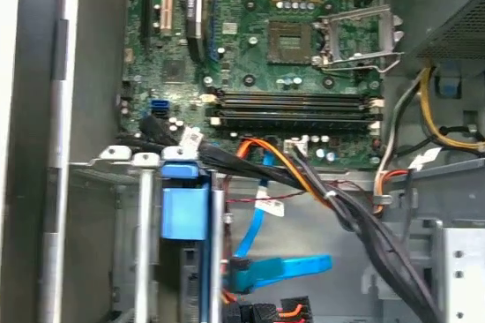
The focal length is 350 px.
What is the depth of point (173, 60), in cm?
33.0
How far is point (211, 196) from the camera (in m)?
0.191
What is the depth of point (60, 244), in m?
0.171
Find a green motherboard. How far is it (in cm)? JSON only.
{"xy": [223, 43], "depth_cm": 33.2}
